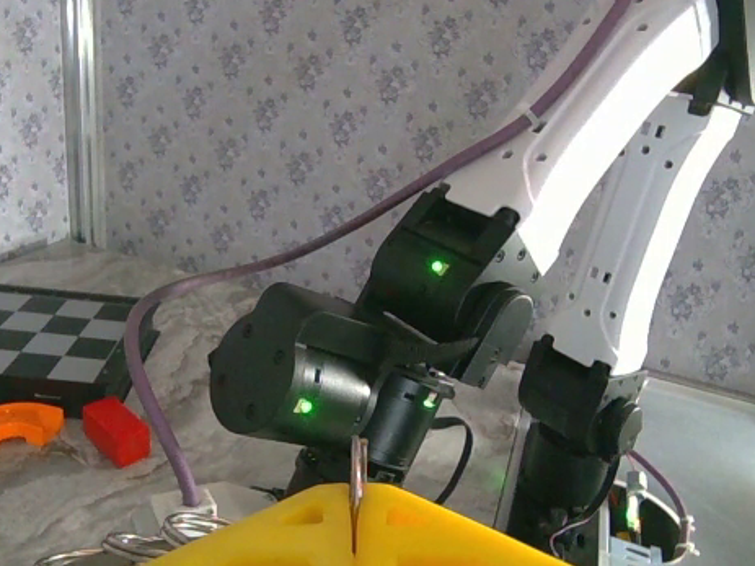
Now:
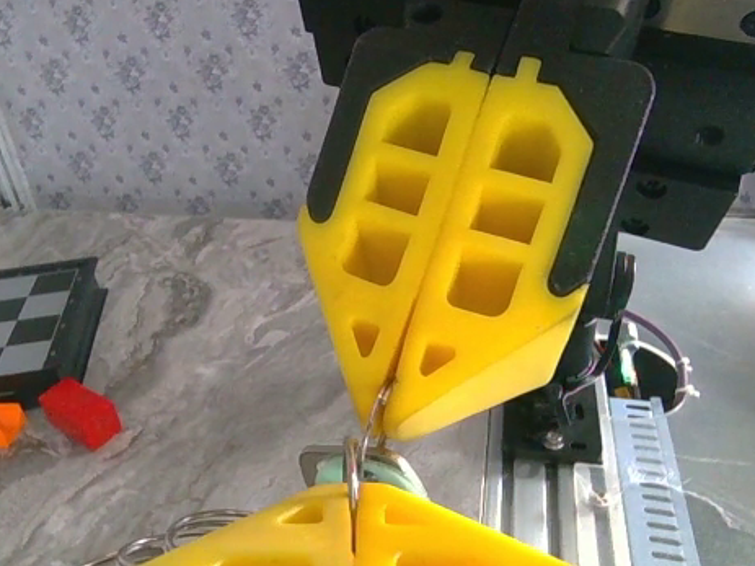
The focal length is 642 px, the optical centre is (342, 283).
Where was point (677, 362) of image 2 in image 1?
[681, 519]
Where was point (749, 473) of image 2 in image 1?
out of view
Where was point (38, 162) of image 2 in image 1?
[121, 210]
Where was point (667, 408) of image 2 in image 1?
[666, 559]
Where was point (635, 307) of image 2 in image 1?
[648, 457]
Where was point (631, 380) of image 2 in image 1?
[634, 526]
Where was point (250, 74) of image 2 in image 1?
[332, 176]
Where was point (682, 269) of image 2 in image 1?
[698, 438]
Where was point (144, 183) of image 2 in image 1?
[210, 250]
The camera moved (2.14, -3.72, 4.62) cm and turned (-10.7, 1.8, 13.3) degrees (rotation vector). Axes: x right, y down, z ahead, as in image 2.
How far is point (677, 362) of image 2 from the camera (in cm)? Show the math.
In image 1: (681, 519)
Lens distortion: small
Without the rotation = (681, 519) rotated by (10.7, -1.8, -13.3) degrees = (673, 313)
Parallax in y = 313 - 362 = -49 px
Pixels from centre = 313 - 283 = 30 px
Depth = (focal length × move down - pixels from centre × move ahead) / parallax = (642 × (-3.72) - 30 × 4.62) / (-49) = (-2388.24 - 138.6) / (-49) = -2526.84 / (-49) = 51.6 cm
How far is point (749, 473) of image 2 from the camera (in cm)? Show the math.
In image 1: out of view, so can't triangulate
Depth by eye ≈ 43.1 cm
